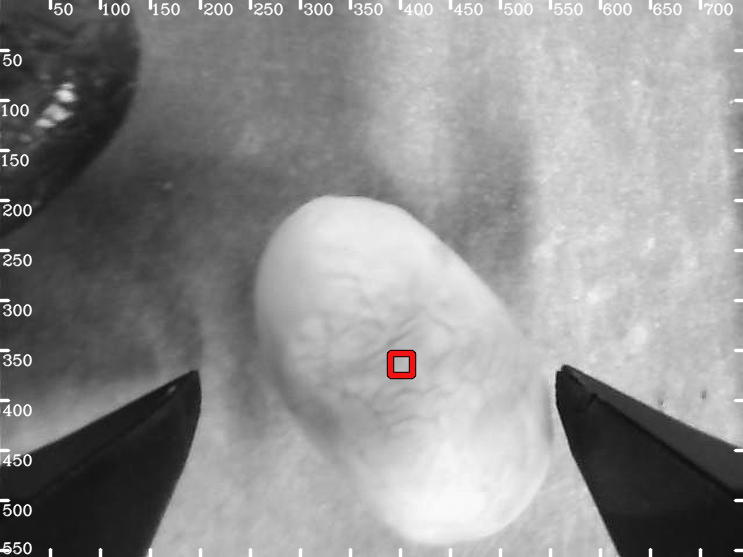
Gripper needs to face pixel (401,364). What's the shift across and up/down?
0.2 in right, 0.7 in up
